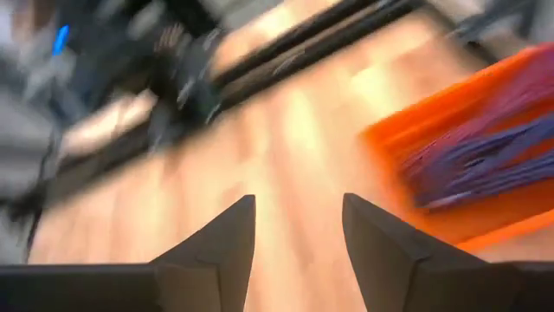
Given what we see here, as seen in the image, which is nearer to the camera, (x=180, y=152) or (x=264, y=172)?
(x=264, y=172)

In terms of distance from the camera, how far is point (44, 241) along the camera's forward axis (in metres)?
0.488

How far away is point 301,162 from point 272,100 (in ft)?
0.384

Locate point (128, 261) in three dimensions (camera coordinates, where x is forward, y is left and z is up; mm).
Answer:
(381, 200, -141)

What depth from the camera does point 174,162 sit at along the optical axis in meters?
0.435

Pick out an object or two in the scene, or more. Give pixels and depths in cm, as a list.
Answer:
- orange plastic basket [459,227]: 20.8 cm

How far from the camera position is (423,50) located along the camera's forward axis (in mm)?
334

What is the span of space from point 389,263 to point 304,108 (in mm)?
314

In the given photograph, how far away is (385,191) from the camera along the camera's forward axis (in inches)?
10.92

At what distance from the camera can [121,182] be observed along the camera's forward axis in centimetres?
47.0

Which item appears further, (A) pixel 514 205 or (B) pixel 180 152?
(B) pixel 180 152

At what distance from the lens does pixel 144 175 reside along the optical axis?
1.483ft

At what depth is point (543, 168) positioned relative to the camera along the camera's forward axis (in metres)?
0.182

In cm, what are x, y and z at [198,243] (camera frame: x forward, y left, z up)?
(6.6, 1.8, -2.0)

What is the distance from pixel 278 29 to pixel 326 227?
0.351 meters

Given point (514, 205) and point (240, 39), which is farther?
point (240, 39)

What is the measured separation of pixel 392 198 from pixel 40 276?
205 millimetres

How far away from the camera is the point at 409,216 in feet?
0.725
